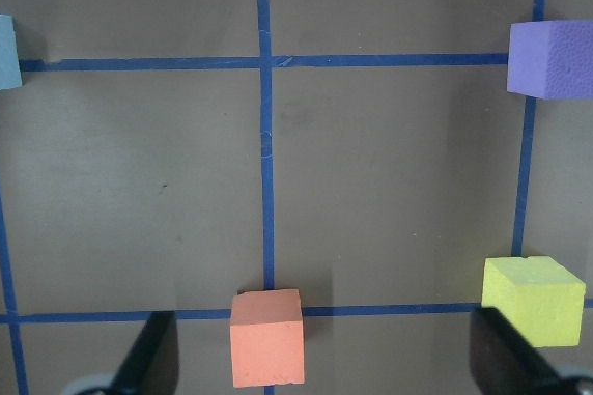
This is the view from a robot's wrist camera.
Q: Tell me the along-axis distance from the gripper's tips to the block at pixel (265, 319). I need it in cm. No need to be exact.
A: Something like 24 centimetres.
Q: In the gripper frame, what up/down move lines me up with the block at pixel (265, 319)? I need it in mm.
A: The up/down move of the end effector in its own frame that lines it up with the block at pixel (265, 319) is 111 millimetres down.
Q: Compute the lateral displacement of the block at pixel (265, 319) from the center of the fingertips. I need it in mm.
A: 30 millimetres to the left to line up with the block at pixel (265, 319).
